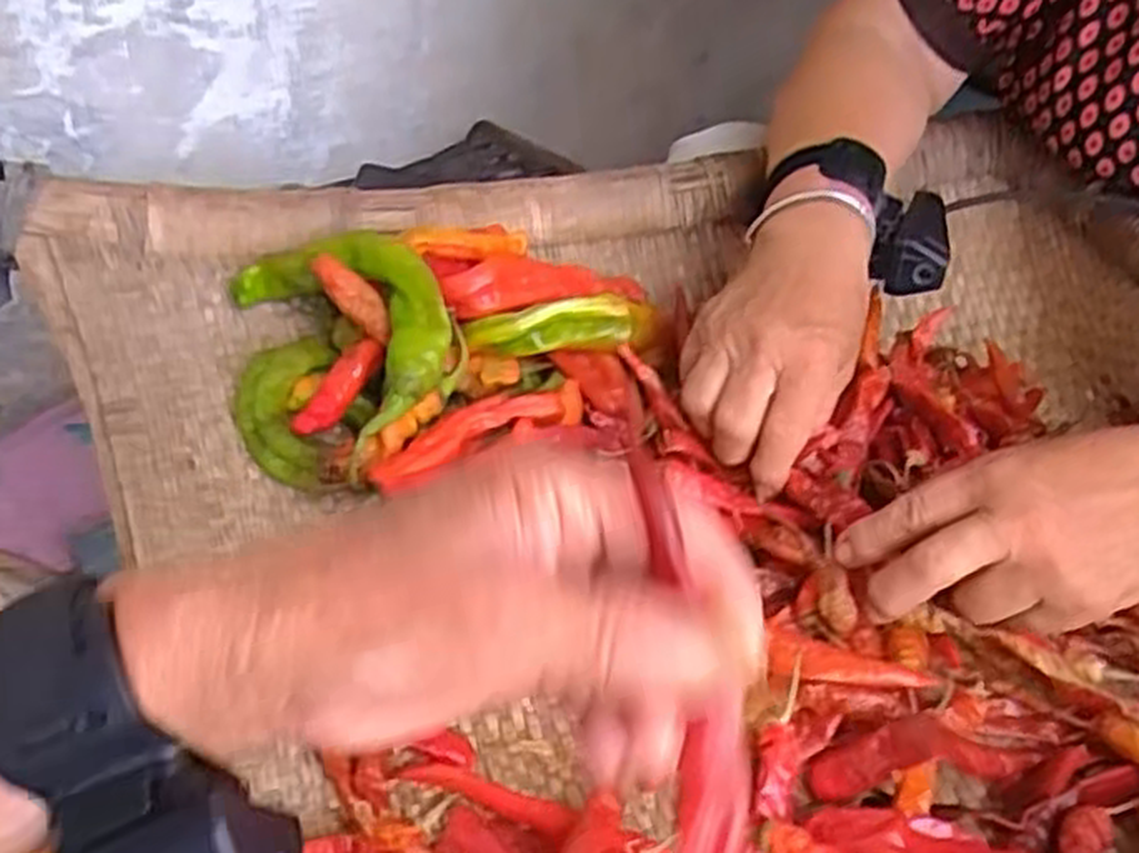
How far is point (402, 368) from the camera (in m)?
0.48
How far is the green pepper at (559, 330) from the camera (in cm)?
51.1
